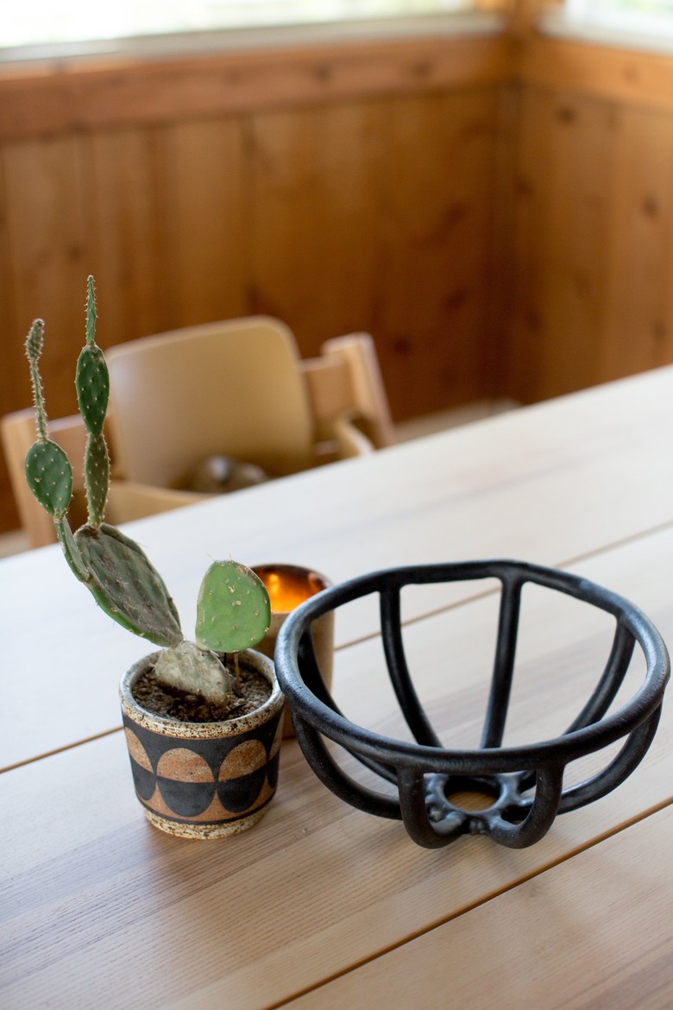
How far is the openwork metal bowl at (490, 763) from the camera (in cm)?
69.1
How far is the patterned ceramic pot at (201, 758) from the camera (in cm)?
70.1
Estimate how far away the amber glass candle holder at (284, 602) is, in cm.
86.9
